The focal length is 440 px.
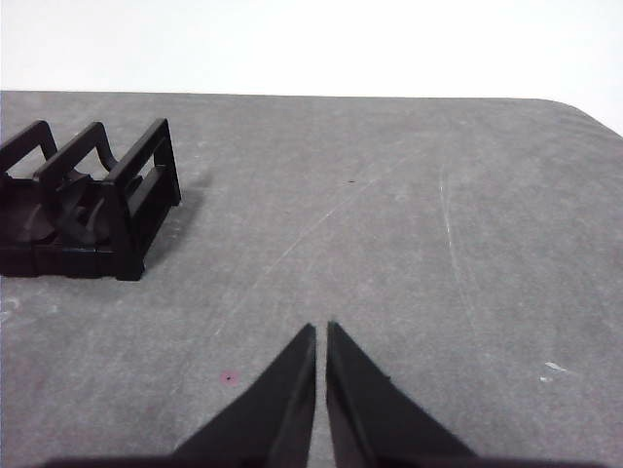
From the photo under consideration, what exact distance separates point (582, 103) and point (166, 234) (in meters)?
0.666

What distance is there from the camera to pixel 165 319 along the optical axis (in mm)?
282

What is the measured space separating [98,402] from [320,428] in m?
0.117

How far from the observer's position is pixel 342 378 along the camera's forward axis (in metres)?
0.090

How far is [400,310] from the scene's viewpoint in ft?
0.966

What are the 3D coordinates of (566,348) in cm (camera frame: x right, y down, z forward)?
(15.2, 7.1, 27.1)

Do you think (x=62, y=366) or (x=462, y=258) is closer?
(x=62, y=366)

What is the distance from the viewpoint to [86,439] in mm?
214

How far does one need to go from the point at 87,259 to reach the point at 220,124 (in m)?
0.313

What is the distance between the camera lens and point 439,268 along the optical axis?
1.095 ft

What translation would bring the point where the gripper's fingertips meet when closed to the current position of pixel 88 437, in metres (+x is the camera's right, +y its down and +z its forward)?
(-0.114, 0.070, 0.092)

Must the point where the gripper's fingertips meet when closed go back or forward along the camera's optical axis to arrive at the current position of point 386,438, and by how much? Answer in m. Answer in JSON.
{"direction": "back", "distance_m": 0.053}

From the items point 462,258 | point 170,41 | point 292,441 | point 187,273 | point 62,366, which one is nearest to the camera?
point 292,441

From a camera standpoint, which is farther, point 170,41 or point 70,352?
point 170,41

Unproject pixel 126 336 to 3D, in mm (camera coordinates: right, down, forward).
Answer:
(-118, 64, 269)

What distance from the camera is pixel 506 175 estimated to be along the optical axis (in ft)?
1.549

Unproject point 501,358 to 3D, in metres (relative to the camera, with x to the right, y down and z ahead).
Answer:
(0.109, 0.075, 0.263)

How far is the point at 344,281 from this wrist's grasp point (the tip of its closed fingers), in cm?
19.6

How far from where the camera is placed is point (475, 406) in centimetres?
23.6

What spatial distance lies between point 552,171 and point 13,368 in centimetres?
50.9

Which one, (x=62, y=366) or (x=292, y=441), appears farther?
(x=62, y=366)

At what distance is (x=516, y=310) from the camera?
11.72 inches

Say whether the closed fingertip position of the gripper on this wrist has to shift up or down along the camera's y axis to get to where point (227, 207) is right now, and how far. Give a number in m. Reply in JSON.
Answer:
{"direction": "up", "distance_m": 0.053}

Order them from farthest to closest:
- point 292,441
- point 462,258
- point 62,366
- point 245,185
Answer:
point 245,185, point 462,258, point 62,366, point 292,441

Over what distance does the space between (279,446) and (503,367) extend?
0.223m

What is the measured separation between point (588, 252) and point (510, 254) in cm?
6.6

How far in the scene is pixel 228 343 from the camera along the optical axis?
0.266 meters
